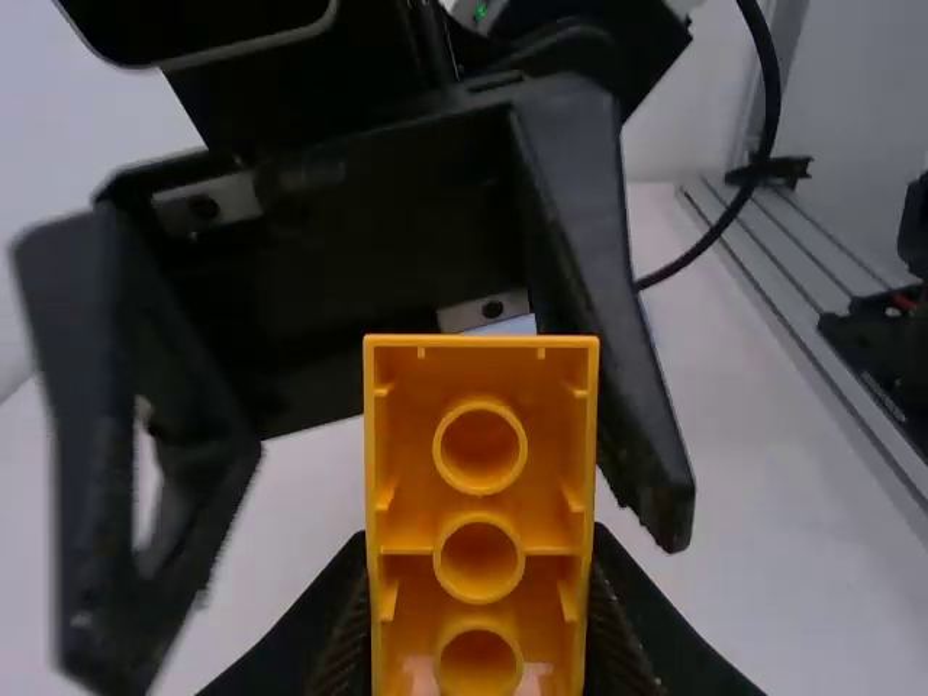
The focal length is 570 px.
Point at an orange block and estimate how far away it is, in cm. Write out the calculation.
Position in the image: (482, 424)
Edges: (367, 515), (592, 515)
Size in the image = 592 - 367 = 225 px
True size: about 3.1 cm
Depth = focal length * true size / size in the image = 570 * 3.1 / 225 = 7.9 cm
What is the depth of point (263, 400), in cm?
13.7
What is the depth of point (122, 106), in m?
0.630
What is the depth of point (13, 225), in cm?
51.5
